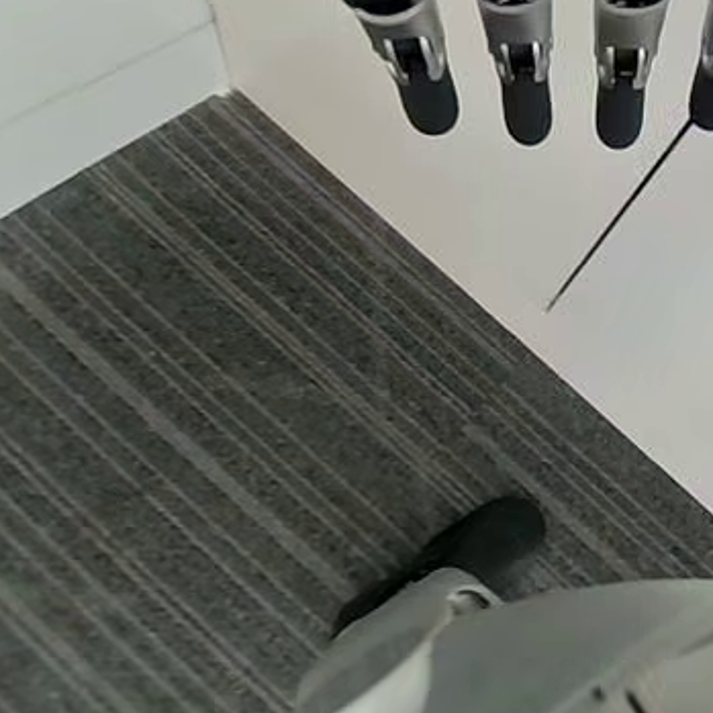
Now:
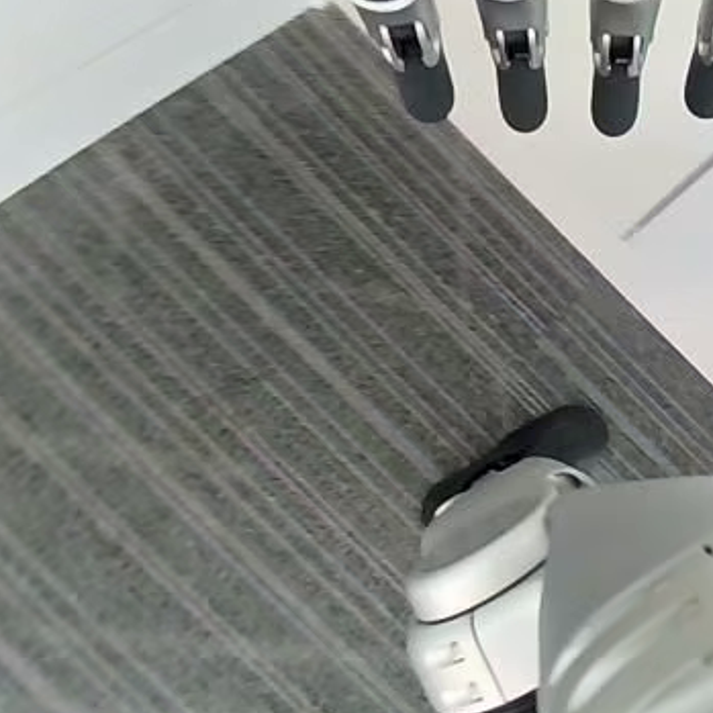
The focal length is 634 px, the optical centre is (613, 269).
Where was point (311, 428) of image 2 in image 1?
[201, 546]
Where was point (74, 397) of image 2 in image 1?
out of view
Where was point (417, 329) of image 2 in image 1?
[327, 424]
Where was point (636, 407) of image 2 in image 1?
[575, 493]
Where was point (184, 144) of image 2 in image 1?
[67, 238]
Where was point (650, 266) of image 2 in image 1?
[578, 337]
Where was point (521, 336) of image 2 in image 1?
[446, 423]
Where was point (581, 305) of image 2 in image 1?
[510, 385]
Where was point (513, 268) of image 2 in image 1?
[435, 350]
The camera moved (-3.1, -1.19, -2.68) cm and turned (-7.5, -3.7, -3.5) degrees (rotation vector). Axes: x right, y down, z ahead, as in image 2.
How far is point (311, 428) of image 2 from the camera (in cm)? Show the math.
Match in image 1: (201, 546)
Lens distortion: small
Corrected for the turn = (201, 546) rotated by (7.5, 3.7, 3.5) degrees = (261, 422)
Disparity in x = 261 - 311 = -50 px
Pixels from centre = 261 - 613 = -352 px
Depth = (focal length * move right - pixels from centre * move ahead) / disparity = (634 * (-3.1) - (-352) * (-2.68)) / (-50) = (-1965.4 - 943.36) / (-50) = -2908.76 / (-50) = 58.2 cm
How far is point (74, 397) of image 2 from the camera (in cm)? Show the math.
Match in image 1: out of view, so can't triangulate
Estimated depth ≈ 54.1 cm
